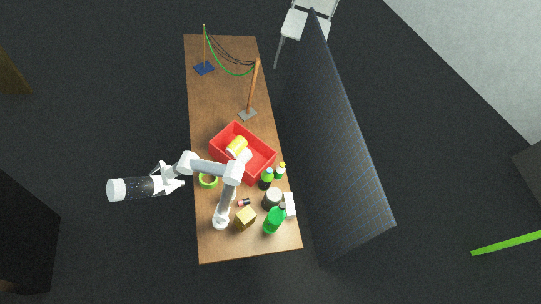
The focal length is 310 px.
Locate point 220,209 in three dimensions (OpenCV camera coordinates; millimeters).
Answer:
(-208, 239, 1271)

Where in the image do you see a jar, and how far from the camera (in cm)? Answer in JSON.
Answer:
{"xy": [236, 147], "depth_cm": 153.6}

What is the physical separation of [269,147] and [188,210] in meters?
1.02

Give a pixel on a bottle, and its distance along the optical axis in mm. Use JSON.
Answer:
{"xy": [279, 171], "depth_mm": 1565}

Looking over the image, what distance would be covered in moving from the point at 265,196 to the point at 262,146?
30.7cm

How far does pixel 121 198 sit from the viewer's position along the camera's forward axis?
3.862 ft

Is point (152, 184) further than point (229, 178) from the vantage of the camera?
Yes

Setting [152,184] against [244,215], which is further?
[244,215]

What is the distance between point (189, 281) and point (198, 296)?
11.6 centimetres

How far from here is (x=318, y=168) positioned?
7.080ft

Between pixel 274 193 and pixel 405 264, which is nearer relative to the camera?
pixel 274 193

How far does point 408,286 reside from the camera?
2.31 m

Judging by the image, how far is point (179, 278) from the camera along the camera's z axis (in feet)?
6.74

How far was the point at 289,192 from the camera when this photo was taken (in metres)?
1.57

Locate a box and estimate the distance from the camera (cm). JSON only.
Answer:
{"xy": [244, 218], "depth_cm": 138.8}

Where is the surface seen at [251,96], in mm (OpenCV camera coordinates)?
(-104, -307, 1682)

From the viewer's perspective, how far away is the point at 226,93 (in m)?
1.89

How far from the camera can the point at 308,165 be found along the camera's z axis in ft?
7.68

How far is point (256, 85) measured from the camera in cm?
196.8

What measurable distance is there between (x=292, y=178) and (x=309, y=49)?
104.9 cm
